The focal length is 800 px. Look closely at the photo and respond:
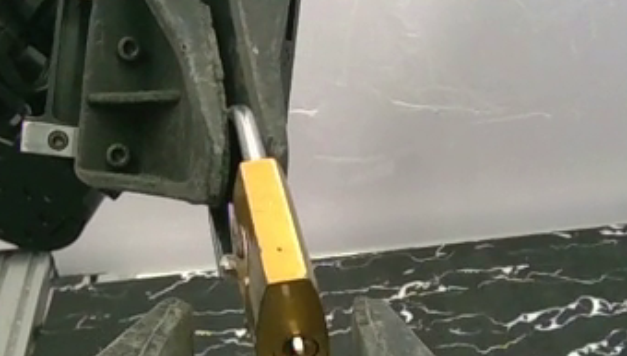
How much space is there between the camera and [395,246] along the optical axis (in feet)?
2.69

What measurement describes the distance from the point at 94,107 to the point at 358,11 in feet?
1.74

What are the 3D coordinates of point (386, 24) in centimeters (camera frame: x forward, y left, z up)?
(73.5, -6.6, 13.8)

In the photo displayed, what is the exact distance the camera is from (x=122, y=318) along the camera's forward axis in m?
0.76

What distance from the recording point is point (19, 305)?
77.3 cm

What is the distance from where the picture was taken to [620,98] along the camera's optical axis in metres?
0.81

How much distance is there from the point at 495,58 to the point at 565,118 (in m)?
0.11

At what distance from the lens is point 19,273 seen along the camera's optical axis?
0.81m

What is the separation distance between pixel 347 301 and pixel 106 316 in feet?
0.76

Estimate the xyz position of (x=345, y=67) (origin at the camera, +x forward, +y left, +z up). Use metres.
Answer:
(0.754, -0.030, 0.102)

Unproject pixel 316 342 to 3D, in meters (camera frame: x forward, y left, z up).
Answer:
(0.132, 0.000, -0.027)

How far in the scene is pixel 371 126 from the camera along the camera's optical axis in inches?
31.18

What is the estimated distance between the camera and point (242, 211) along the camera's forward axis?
0.14 meters

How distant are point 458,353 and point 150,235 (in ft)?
1.09

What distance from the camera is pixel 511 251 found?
2.624ft

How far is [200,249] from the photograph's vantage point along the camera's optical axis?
817 mm

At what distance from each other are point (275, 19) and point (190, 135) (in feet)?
0.15

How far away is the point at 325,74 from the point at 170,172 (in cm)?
57.2
